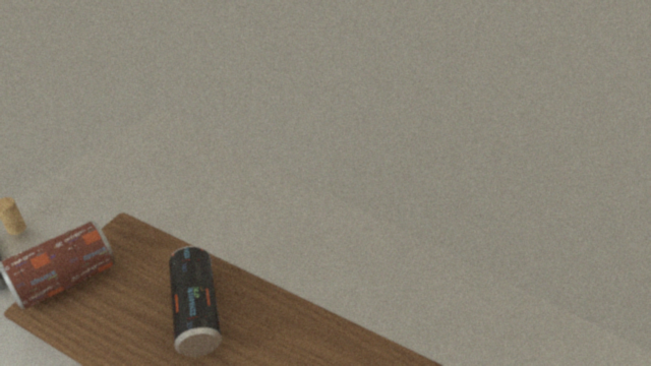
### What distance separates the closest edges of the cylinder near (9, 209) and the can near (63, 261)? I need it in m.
Approximately 0.089 m.

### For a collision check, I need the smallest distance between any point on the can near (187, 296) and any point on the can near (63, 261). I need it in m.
Approximately 0.073 m.

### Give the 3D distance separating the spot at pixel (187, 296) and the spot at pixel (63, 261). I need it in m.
Approximately 0.167 m.

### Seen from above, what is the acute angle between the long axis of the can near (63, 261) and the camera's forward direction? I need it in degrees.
Approximately 51 degrees.

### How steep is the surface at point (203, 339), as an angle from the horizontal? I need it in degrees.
Approximately 89 degrees.

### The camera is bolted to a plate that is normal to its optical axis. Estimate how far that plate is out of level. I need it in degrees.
Approximately 48 degrees.

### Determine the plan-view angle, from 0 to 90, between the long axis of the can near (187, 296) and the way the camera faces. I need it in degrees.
Approximately 15 degrees.

